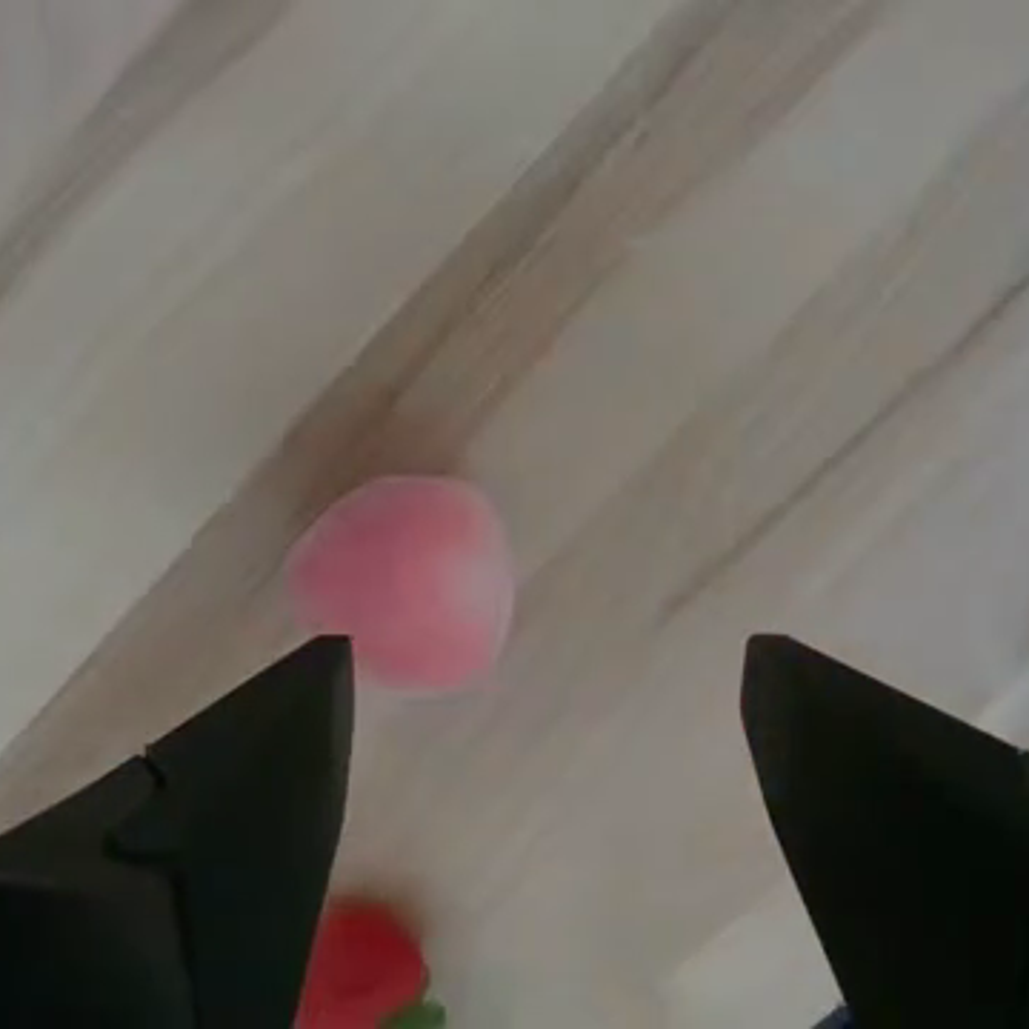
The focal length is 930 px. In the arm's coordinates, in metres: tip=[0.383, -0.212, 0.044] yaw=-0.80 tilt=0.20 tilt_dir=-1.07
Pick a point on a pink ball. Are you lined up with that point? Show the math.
Pink ball: at (398, 561)
Going straight down, the gripper lands at: (493, 556)
Offset right in the picture ≈ -0.014 m
Offset up in the picture ≈ 0.001 m
Picture right, in the arm's axes = (cos(yaw), sin(yaw)) = (cos(-0.80), sin(-0.80)) = (0.697, -0.717)
Picture up, in the arm's axes = (-sin(yaw), cos(yaw)) = (0.717, 0.697)
Move = offset right × picture right + offset up × picture up = -0.014 × (0.697, -0.717) + 0.001 × (0.717, 0.697) = (-0.009, 0.011) m
Goal = tip + move = (0.383, -0.212) + (-0.009, 0.011) = (0.374, -0.201) m
Length of the move = √((-0.009)² + 0.011²) = 0.014 m
Lined up (within 0.02 m)? 0.014 < 0.02, so yes
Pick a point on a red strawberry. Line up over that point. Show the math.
Red strawberry: at (367, 970)
Going straight down, the gripper lands at: (493, 556)
Offset right in the picture ≈ -0.023 m
Offset up in the picture ≈ -0.086 m
Picture right, in the arm's axes = (cos(yaw), sin(yaw)) = (cos(-0.80), sin(-0.80)) = (0.697, -0.717)
Picture up, in the arm's axes = (-sin(yaw), cos(yaw)) = (0.717, 0.697)
Move = offset right × picture right + offset up × picture up = -0.023 × (0.697, -0.717) + (-0.086) × (0.717, 0.697) = (-0.078, -0.043) m
Goal = tip + move = (0.383, -0.212) + (-0.078, -0.043) = (0.305, -0.255) m
Length of the move = √((-0.078)² + (-0.043)²) = 0.089 m
Lined up already (within 0.02 m)? 0.089 ≥ 0.02, so no
